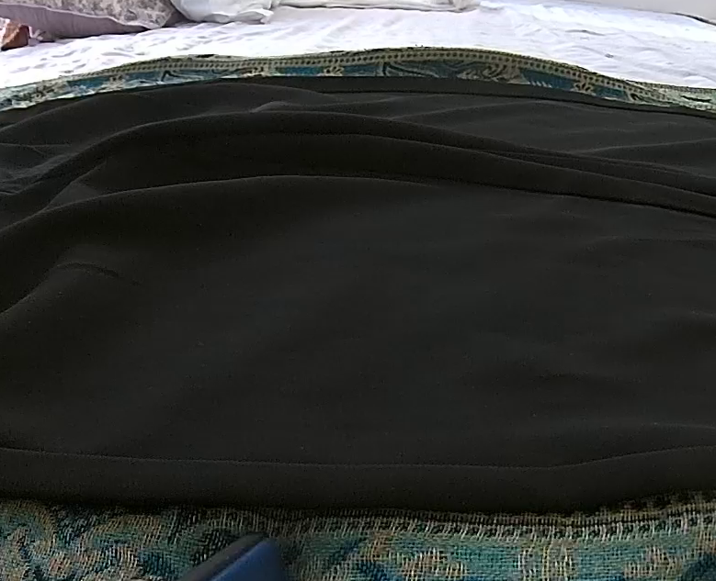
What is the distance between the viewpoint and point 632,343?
20.8 cm

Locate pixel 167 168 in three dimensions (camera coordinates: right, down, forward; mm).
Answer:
(-99, -64, 343)

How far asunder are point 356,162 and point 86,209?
5.55 inches

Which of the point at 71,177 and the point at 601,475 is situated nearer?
the point at 601,475

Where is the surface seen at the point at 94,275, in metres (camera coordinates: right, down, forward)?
(-0.096, -0.008, 0.236)

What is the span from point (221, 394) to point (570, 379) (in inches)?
3.93

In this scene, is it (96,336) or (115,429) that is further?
(96,336)

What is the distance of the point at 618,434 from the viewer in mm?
163

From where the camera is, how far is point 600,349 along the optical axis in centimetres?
20.5

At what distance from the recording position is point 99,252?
25.4 cm

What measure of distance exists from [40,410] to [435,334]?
0.123 meters

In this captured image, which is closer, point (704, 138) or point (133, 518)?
point (133, 518)

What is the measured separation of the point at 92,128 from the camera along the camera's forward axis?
0.463 metres

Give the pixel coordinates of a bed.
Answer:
(689, 45)

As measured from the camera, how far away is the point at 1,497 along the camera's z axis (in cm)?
15.8

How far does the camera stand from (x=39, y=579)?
140 mm

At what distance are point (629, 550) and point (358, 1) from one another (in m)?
1.394

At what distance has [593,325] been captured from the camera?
0.218 metres
